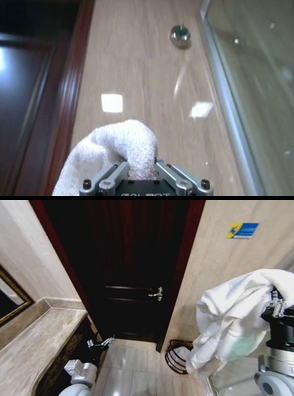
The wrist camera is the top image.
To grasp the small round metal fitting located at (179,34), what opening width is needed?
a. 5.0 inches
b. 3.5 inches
b
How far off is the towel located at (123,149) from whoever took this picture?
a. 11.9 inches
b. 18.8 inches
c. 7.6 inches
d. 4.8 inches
c
